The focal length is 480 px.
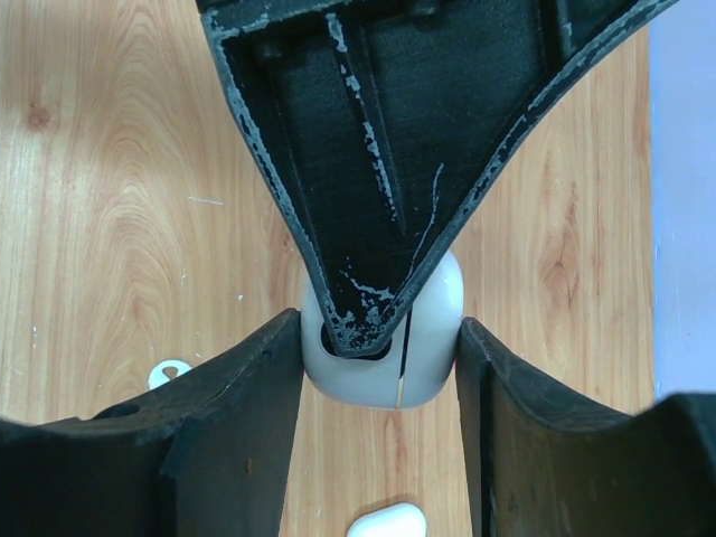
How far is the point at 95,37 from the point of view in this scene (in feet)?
1.041

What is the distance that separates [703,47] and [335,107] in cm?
58.8

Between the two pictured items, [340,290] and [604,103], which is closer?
[340,290]

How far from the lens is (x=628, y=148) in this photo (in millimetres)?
522

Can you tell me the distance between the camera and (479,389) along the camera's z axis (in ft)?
0.371

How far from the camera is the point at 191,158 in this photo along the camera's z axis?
33.8 centimetres

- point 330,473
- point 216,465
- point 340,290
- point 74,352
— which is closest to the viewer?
point 216,465

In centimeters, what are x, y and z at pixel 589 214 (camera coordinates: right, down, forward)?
(24.8, -5.8, 49.3)

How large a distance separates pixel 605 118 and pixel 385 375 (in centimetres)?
50.1

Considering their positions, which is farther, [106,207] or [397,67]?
[106,207]

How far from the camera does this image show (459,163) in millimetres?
94

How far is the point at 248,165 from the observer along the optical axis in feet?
1.156

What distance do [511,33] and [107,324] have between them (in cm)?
30.8

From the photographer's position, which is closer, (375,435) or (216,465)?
(216,465)

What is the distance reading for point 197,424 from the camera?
0.078 metres

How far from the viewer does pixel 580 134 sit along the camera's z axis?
492 mm

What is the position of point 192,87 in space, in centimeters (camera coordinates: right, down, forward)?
(-11.3, -12.5, 33.9)

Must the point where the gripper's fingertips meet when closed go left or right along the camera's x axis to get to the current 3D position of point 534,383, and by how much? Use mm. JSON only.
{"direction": "right", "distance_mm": 26}

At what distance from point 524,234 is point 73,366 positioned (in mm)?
378

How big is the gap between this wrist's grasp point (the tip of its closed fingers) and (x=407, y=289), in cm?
4.0

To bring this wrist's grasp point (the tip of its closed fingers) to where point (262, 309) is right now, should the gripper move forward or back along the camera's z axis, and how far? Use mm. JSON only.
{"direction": "forward", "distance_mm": 204}

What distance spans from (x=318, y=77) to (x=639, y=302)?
54.7cm

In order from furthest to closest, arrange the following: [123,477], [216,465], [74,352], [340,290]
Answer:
[74,352], [340,290], [216,465], [123,477]

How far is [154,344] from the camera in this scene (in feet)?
1.068

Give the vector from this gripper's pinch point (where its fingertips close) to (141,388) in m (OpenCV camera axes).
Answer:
(-0.146, 0.060, 0.172)

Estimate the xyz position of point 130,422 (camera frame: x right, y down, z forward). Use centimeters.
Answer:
(-3.3, 2.3, 7.3)

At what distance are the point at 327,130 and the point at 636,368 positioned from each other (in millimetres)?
547
